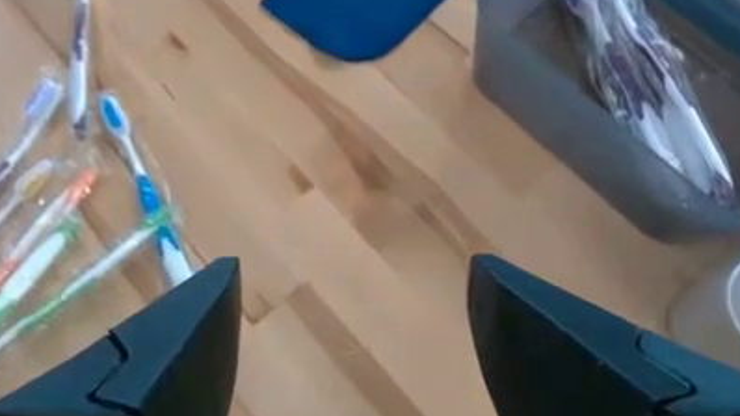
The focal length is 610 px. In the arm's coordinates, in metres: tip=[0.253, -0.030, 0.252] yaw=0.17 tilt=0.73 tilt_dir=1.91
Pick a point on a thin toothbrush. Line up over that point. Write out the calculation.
Thin toothbrush: pixel (43, 103)
Spot straight below the gripper: (396, 374)
Offset right in the picture ≈ -0.242 m
Offset up in the picture ≈ 0.187 m
Picture right, in the arm's axes = (cos(yaw), sin(yaw)) = (cos(0.17), sin(0.17)) = (0.986, 0.169)
Picture up, in the arm's axes = (-sin(yaw), cos(yaw)) = (-0.169, 0.986)
Move = offset right × picture right + offset up × picture up = -0.242 × (0.986, 0.169) + 0.187 × (-0.169, 0.986) = (-0.270, 0.143) m
Goal = tip + move = (0.253, -0.030) + (-0.270, 0.143) = (-0.017, 0.113) m
Length of the move = √((-0.270)² + 0.143²) = 0.306 m
Lined up before moving (within 0.02 m)? 0.306 ≥ 0.02, so no
